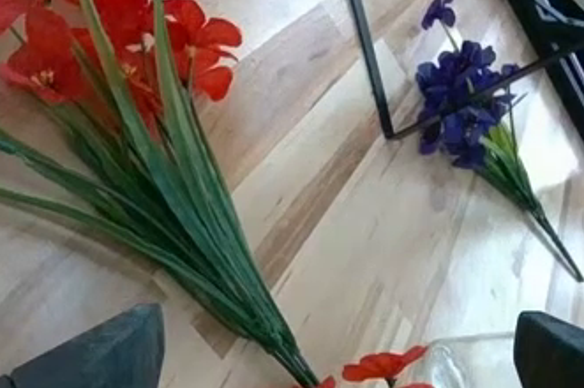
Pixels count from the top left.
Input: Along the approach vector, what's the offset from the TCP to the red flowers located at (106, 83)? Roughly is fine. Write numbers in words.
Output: Ten centimetres.
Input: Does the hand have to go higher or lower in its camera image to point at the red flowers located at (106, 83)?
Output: Up.
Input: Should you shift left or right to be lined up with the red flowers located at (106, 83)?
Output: Left.
